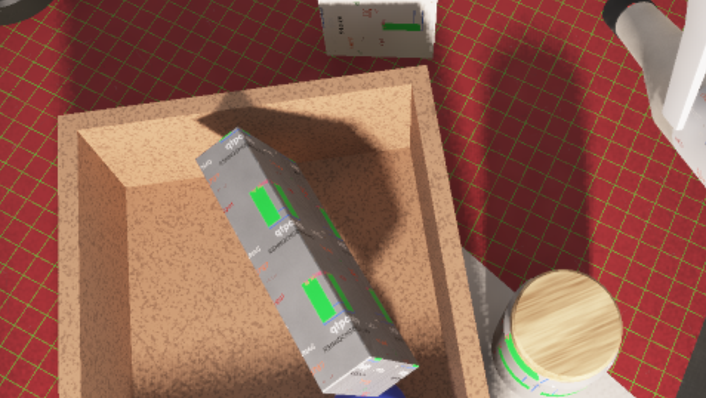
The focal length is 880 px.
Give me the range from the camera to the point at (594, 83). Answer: ~29.2 in.
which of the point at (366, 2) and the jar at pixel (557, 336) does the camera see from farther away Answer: The point at (366, 2).
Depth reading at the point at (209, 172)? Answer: ~23.3 in.
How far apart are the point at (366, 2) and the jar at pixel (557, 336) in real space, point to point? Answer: ~11.4 in.
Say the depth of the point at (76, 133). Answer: ~24.3 in.
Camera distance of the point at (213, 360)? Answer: ~26.7 in.
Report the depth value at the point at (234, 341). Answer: ~26.9 in.
